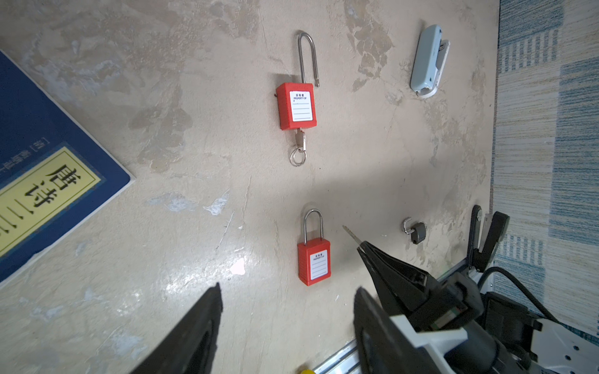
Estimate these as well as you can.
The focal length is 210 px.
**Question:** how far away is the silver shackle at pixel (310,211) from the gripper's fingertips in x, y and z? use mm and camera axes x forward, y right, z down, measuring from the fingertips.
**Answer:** 180, 31, -14

